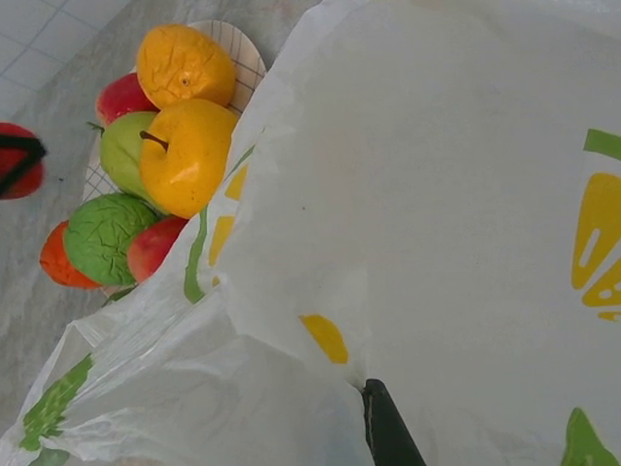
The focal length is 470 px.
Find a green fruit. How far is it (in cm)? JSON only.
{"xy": [99, 234], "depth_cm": 33.6}
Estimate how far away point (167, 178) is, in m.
0.29
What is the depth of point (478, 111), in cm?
22.6
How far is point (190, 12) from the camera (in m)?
0.44
